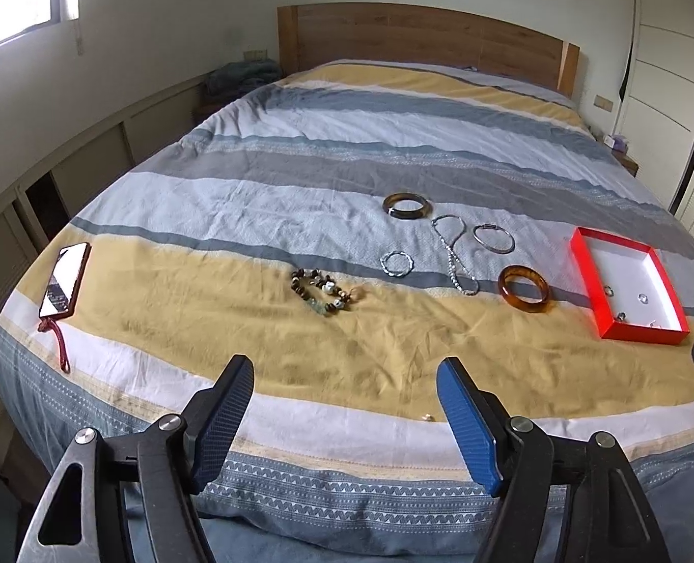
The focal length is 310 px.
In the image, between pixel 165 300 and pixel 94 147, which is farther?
pixel 94 147

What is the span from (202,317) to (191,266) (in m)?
0.089

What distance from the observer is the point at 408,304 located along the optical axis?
1.174 feet

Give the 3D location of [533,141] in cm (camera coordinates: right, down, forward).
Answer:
(62.4, -46.8, 84.0)

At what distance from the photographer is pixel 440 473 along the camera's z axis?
0.223m

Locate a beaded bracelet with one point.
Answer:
[297, 283]

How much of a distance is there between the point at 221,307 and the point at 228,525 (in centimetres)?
23.4

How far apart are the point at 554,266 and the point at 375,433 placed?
36.3 centimetres

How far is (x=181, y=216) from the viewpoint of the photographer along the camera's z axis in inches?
18.01

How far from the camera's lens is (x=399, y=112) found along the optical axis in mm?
935

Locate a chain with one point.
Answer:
(451, 263)

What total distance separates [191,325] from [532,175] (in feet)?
2.479

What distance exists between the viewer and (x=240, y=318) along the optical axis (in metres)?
0.332

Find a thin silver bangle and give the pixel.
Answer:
(479,234)

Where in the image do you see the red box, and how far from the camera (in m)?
[587,277], 0.377 m

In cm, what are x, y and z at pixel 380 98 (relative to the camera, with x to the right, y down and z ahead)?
(13.3, -71.7, 107.8)

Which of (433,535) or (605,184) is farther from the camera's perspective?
(605,184)

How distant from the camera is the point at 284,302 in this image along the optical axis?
0.349 meters

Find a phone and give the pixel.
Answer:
(64,280)

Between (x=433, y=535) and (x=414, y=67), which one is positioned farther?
(x=414, y=67)

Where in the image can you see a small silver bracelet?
(383,264)

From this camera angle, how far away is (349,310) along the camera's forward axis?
348mm

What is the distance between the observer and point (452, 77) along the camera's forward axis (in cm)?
123.1
